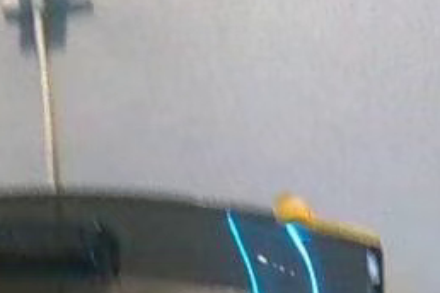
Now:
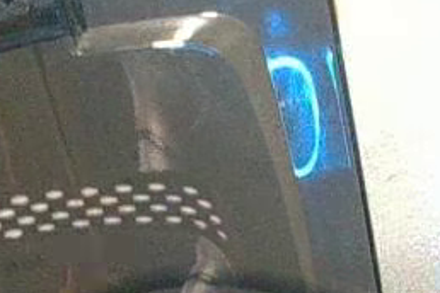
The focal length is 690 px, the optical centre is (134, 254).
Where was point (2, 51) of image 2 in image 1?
[26, 283]
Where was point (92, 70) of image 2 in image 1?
out of view
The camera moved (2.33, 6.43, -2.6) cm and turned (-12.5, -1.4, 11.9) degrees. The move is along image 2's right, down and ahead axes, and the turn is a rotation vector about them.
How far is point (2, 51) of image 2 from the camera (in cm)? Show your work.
Same point in image 1: (26, 283)
Lens distortion: small
Corrected for the turn = (26, 283) rotated by (12.5, 1.4, -11.9) degrees = (35, 153)
Disparity in y = 153 - 51 = 102 px
Pixels from centre = 153 - 254 = -101 px
Depth = (focal length * move down - pixels from centre * move ahead) / disparity = (690 * 6.43 - (-101) * (-2.6)) / 102 = (4436.7 - 262.6) / 102 = 4174.1 / 102 = 40.9 cm
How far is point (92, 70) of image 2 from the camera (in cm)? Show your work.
Same point in image 1: out of view, so can't triangulate
Estimated depth ≈ 39.8 cm
